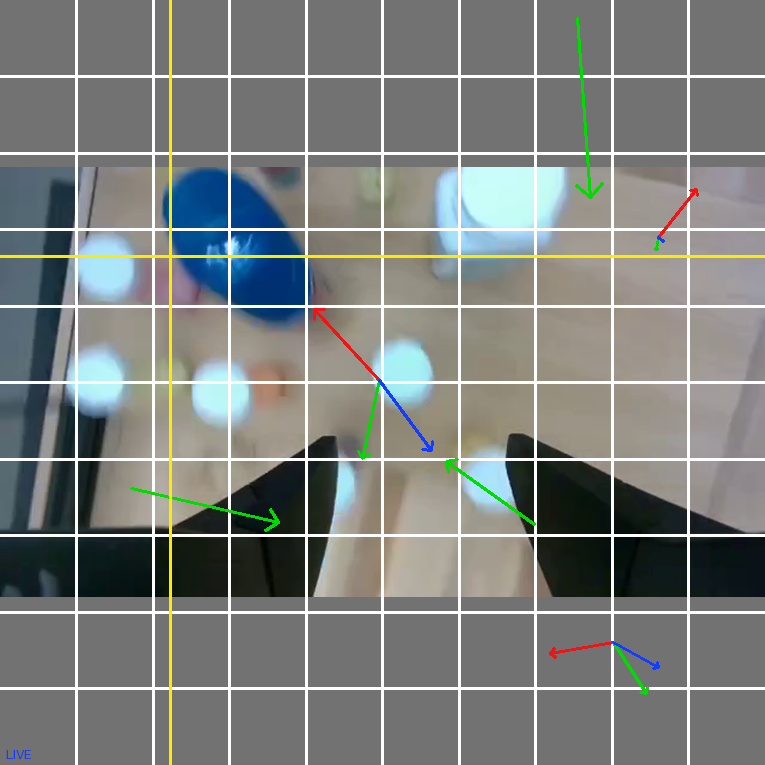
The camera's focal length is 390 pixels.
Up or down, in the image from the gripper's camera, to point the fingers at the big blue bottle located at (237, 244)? Up
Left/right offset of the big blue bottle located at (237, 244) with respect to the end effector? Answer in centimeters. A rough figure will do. Left 6 centimetres
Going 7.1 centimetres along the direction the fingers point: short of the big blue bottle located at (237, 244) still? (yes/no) No
